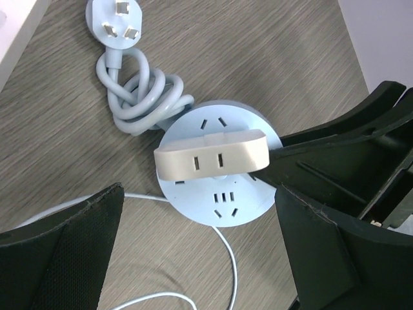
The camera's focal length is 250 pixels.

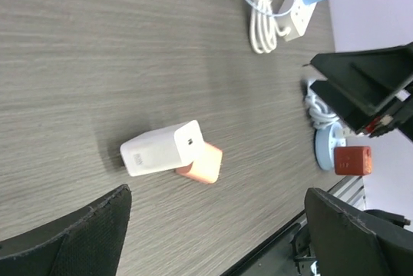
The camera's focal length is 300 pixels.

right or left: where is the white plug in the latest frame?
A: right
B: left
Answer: A
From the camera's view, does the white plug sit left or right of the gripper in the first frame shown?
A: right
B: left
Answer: B
